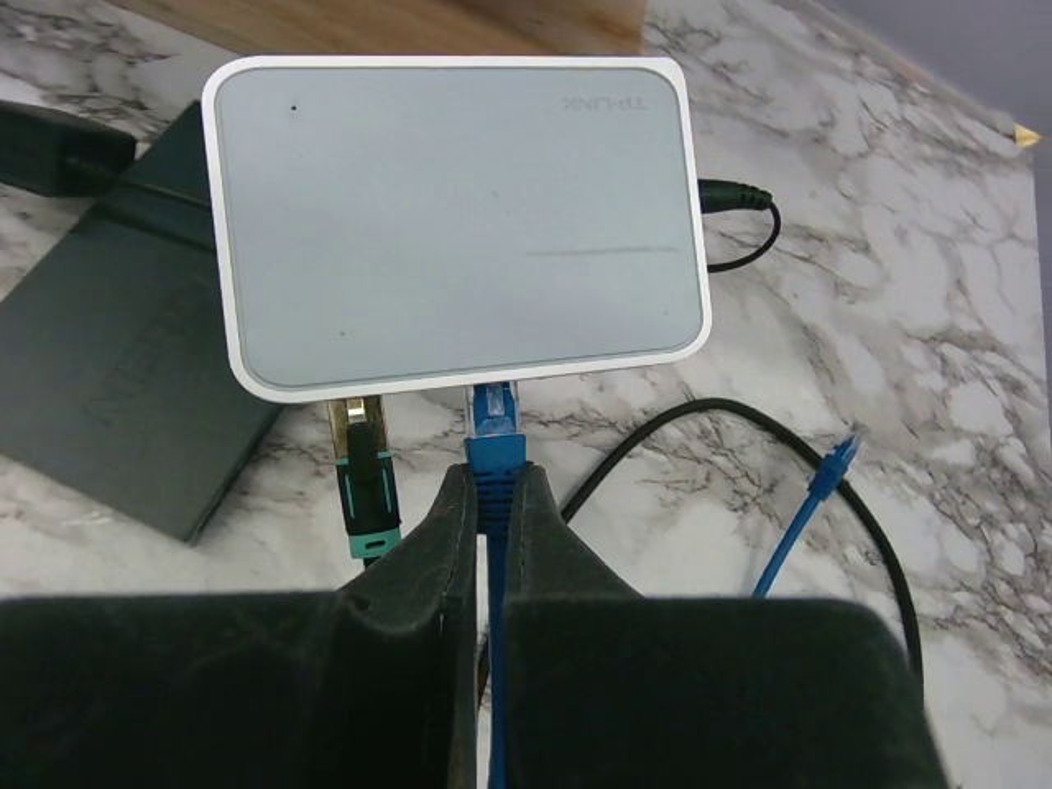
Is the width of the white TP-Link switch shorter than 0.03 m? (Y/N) N.
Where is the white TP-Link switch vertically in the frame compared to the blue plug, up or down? up
